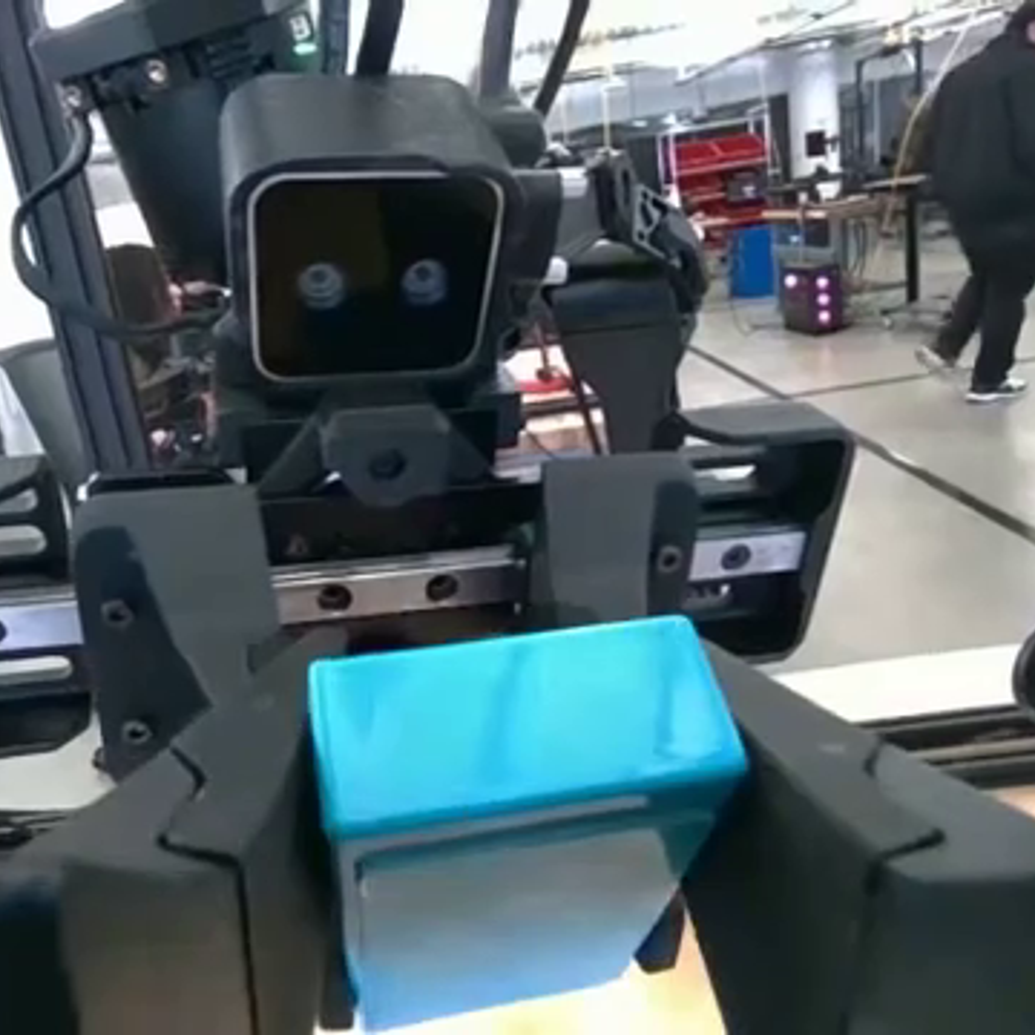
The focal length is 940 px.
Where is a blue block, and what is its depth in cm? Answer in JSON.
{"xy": [527, 757], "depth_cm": 7.7}
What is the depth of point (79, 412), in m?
0.617
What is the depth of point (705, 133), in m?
5.582
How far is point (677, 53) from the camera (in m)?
5.409
